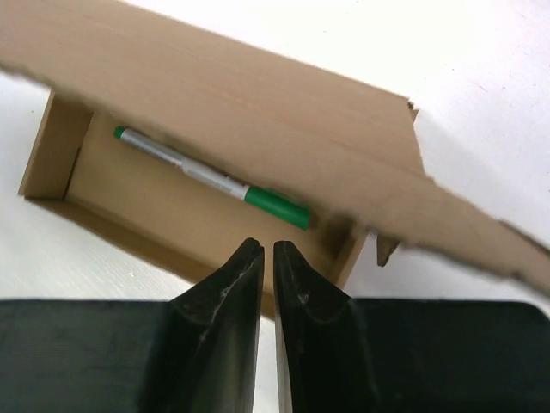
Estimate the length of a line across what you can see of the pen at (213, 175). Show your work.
Physical size ~ 14.3 cm
Edges: (115, 129), (309, 220)
Size in pixels = sqrt((309 - 115)**2 + (220 - 129)**2) = 214 px
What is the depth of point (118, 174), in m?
0.231
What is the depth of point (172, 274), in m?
0.210
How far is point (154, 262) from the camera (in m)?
0.213
